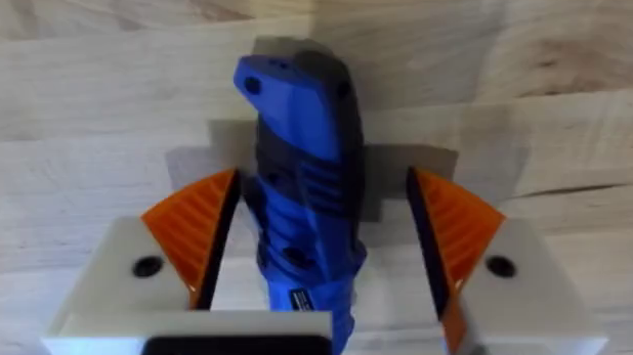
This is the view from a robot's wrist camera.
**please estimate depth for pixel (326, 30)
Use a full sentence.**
Along the camera's viewing axis, pixel (326, 30) is 0.155 m out.

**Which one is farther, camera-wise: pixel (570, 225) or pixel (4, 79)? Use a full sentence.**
Comparing pixel (570, 225) with pixel (4, 79), the object at greater depth is pixel (570, 225).

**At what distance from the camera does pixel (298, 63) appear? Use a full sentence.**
Pixel (298, 63) is at a depth of 0.166 m.

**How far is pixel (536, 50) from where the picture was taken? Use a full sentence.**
The distance from the camera to pixel (536, 50) is 0.161 m.

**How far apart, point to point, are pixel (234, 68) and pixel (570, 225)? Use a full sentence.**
Pixel (570, 225) lies at a distance from pixel (234, 68) of about 0.210 m.

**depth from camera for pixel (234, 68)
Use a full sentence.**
The range from the camera to pixel (234, 68) is 0.163 m.

